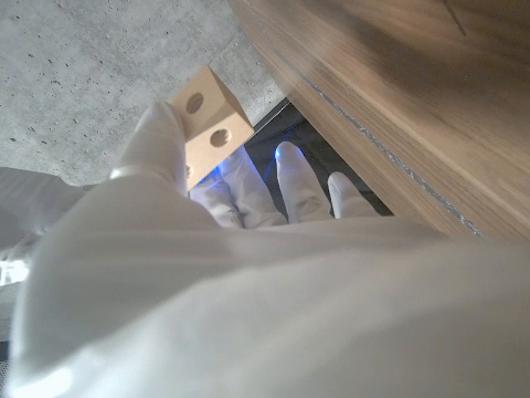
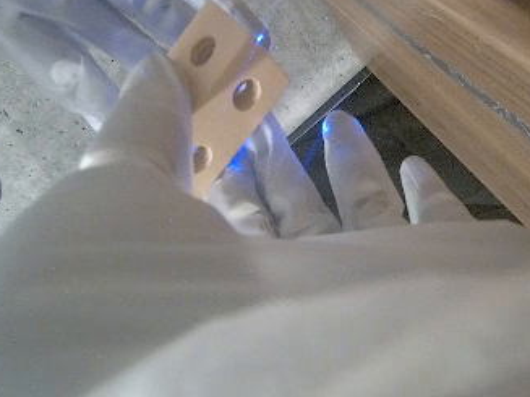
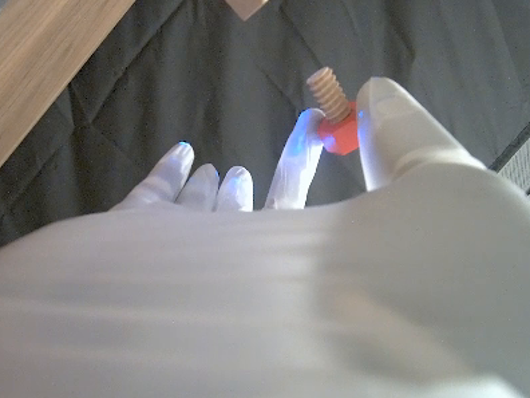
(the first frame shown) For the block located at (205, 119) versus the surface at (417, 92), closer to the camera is the block located at (205, 119).
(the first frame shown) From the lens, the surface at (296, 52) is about 14.2 inches away.
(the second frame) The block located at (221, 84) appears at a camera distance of 4.5 inches.
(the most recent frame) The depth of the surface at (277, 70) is 22.2 inches.
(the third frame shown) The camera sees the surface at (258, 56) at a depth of 21.5 inches.
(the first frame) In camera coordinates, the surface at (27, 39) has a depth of 19.6 inches.
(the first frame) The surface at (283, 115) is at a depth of 30.6 inches.
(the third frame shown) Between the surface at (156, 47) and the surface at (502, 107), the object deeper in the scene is the surface at (502, 107).
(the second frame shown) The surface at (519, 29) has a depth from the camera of 7.5 inches.
